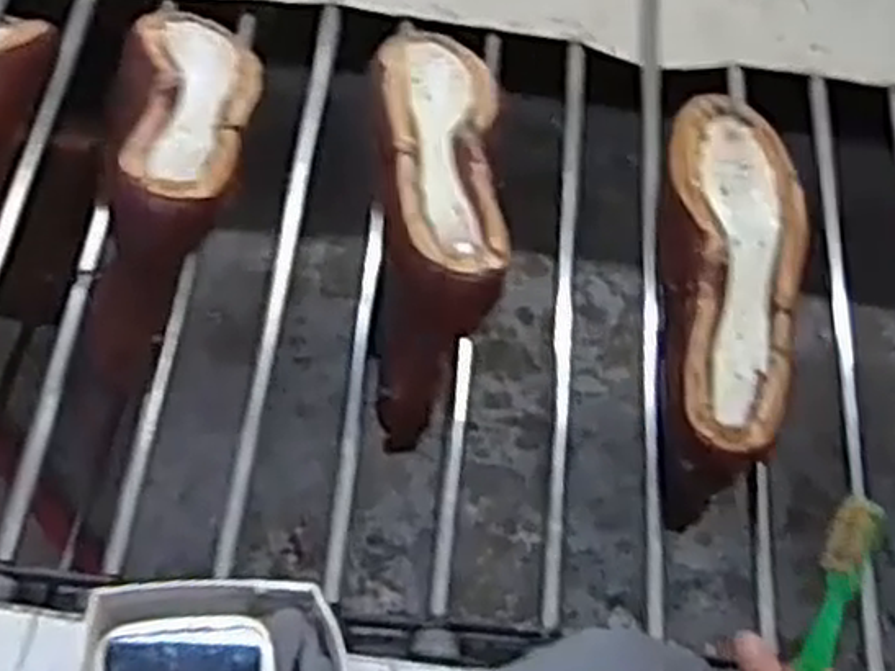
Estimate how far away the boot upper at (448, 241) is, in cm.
72.6
